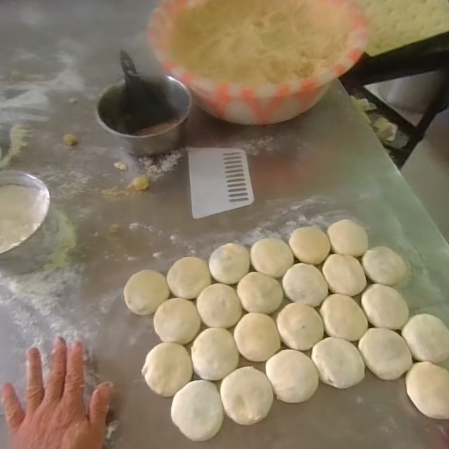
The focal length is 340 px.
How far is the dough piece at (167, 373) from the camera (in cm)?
46.5
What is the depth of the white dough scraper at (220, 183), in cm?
65.9
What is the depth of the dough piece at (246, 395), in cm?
44.8
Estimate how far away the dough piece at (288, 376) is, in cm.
45.7
